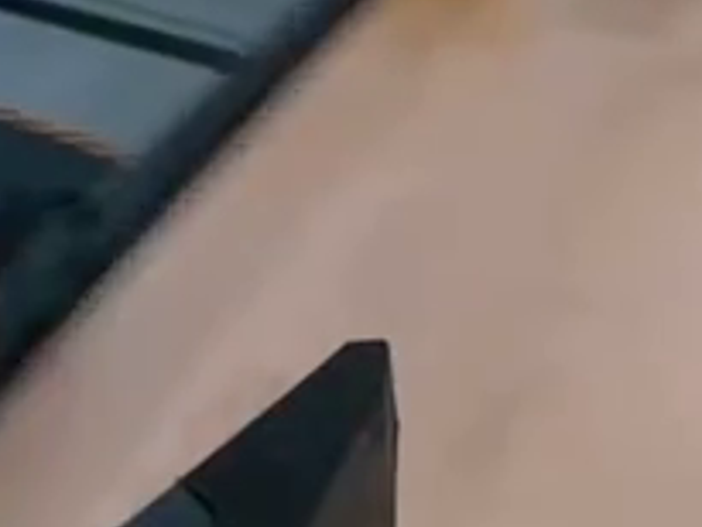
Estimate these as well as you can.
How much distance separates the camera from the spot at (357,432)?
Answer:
84 mm.
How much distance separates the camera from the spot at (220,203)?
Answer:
424 mm.
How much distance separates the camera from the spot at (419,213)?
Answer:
419 mm.
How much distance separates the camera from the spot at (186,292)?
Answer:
388 mm.
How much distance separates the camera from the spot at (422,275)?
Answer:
394 mm.
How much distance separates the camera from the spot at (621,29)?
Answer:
529 mm.
